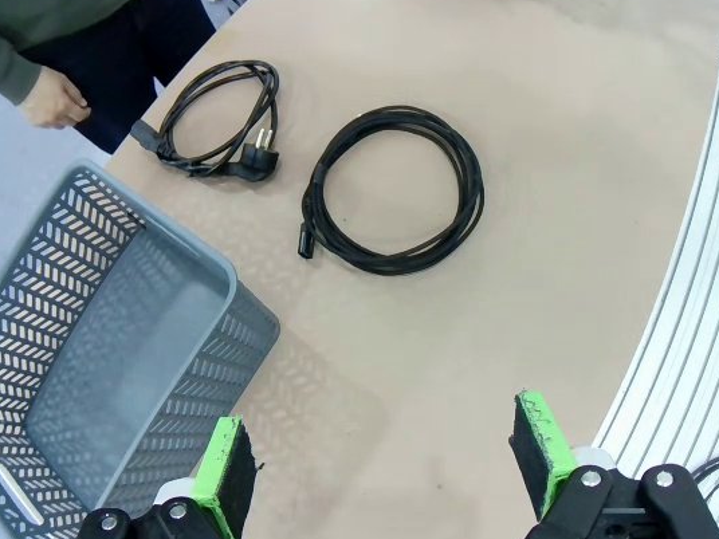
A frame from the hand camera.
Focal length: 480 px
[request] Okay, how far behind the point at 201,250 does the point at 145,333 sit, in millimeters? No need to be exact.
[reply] 123 millimeters
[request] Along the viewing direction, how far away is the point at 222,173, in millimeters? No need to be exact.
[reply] 478 millimeters
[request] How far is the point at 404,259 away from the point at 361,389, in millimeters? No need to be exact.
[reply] 117 millimeters
